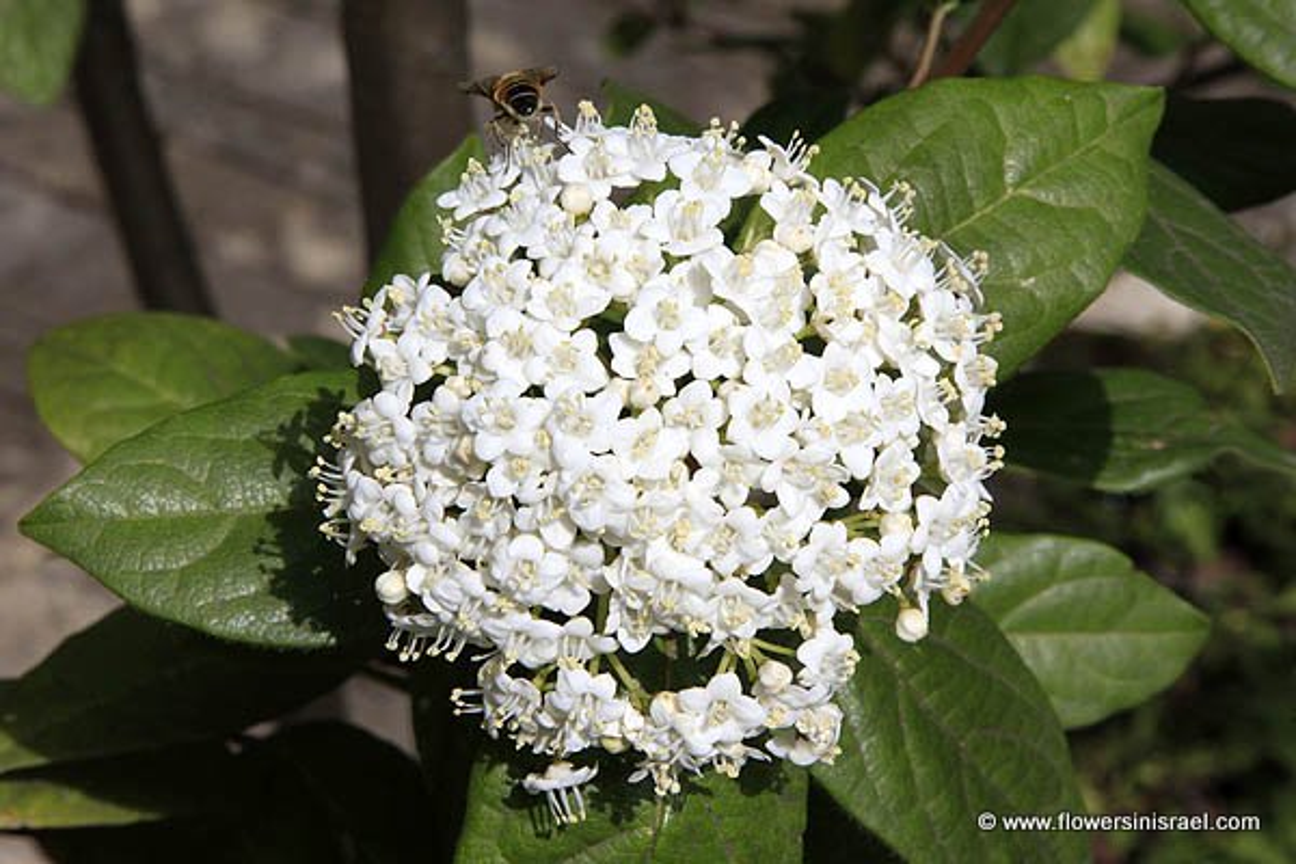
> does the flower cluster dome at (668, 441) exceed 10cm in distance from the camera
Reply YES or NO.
YES
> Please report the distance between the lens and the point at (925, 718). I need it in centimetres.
25.7
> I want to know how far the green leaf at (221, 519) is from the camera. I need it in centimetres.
25.8
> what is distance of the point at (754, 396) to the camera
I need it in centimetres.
23.0
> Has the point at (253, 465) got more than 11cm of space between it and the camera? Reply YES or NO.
YES
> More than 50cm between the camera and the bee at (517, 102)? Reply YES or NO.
NO
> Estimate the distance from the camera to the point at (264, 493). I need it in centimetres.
26.1
